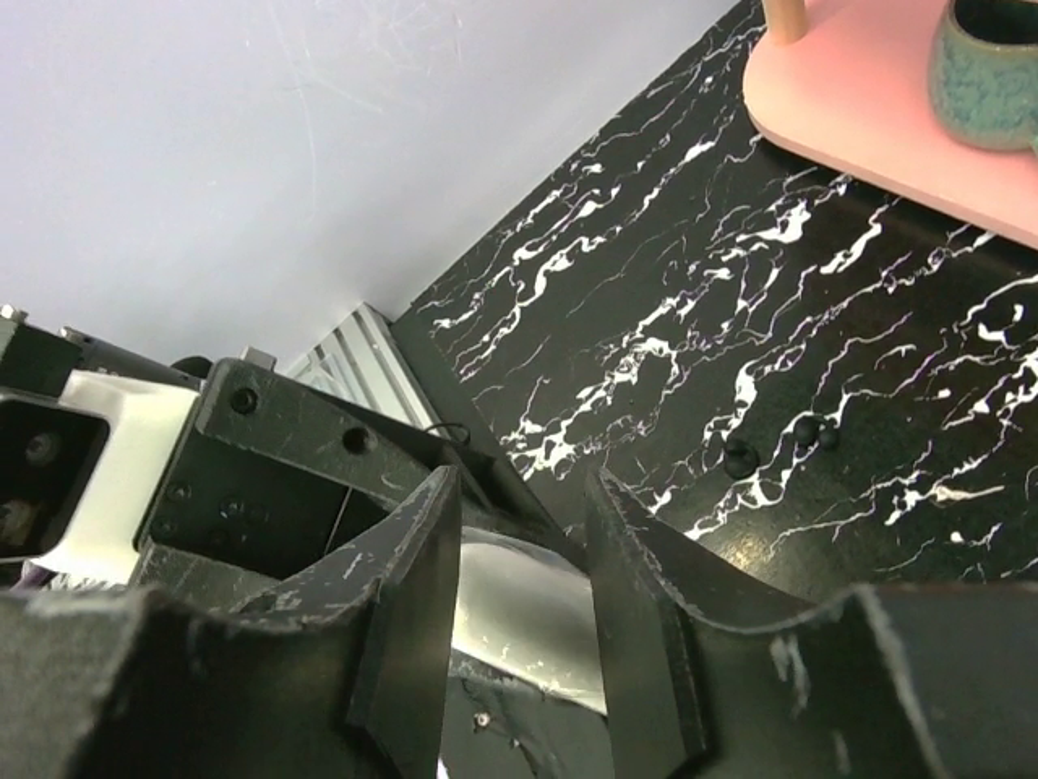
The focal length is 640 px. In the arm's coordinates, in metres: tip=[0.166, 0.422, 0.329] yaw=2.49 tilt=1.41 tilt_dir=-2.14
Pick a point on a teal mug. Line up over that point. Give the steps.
Teal mug: pixel (985, 47)
Where the gripper would land: (769, 648)
Gap right in the picture ≈ 0.195 m
Gap up in the picture ≈ 0.284 m
Picture right, in the arm's axes = (cos(yaw), sin(yaw)) = (cos(2.49), sin(2.49)) = (-0.795, 0.606)
Picture up, in the arm's axes = (-sin(yaw), cos(yaw)) = (-0.606, -0.795)
Move = gap right · picture right + gap up · picture up = 0.195 · (-0.795, 0.606) + 0.284 · (-0.606, -0.795) = (-0.327, -0.108) m
New position = tip + move = (0.166, 0.422) + (-0.327, -0.108) = (-0.161, 0.314) m
Length of the move = √((-0.327)² + (-0.108)²) = 0.344 m
Already lined up (within 0.02 m)? 0.344 ≥ 0.02, so no
